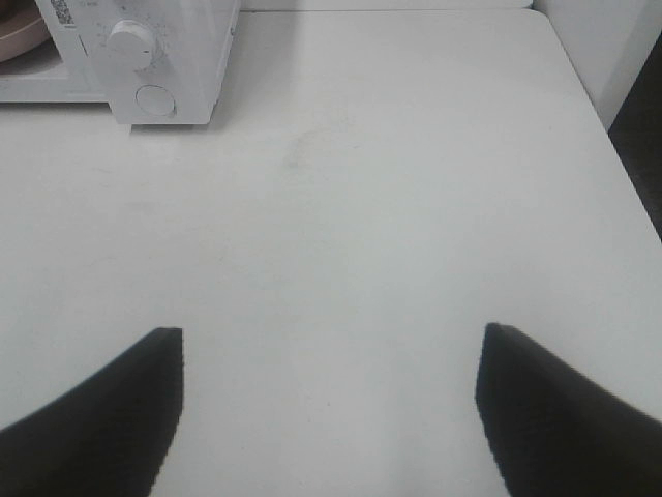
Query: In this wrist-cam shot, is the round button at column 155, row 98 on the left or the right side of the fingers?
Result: left
